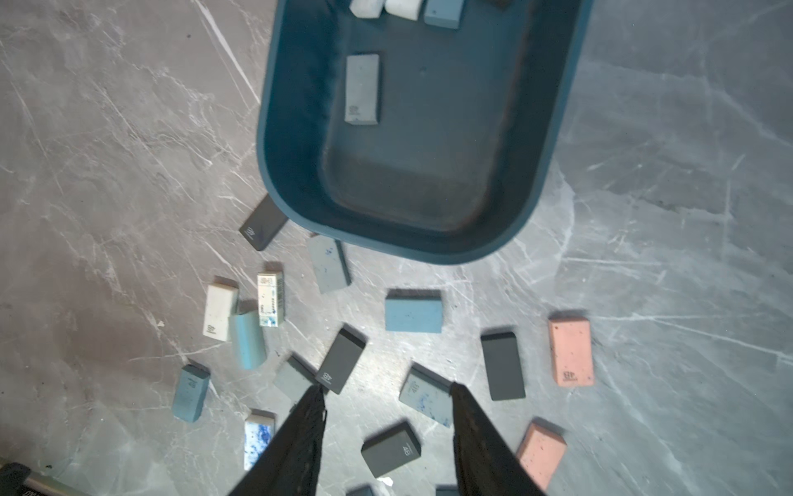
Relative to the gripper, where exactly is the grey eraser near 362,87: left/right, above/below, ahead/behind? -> left by 2.1 cm, up by 9.1 cm and forward by 17.1 cm
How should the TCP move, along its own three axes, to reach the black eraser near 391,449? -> right by 0.2 cm, down by 15.5 cm and forward by 7.0 cm
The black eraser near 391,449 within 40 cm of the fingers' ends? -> yes
